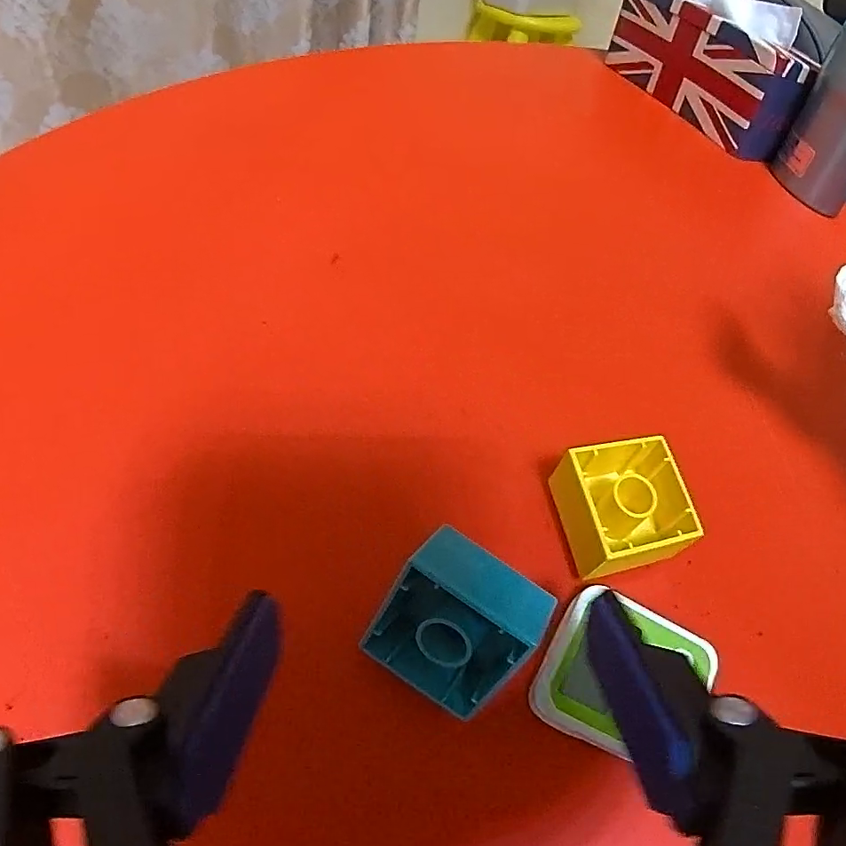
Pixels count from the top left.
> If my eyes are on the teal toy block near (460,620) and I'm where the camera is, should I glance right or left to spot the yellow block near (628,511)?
right
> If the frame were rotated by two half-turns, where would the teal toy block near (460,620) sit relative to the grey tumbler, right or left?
left
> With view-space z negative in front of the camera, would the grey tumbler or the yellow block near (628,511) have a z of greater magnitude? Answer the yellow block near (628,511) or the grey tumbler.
the grey tumbler
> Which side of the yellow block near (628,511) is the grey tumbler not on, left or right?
left
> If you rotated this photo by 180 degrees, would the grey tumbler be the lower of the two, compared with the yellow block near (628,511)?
yes
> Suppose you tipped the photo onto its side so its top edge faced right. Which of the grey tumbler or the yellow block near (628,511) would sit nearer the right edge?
the grey tumbler
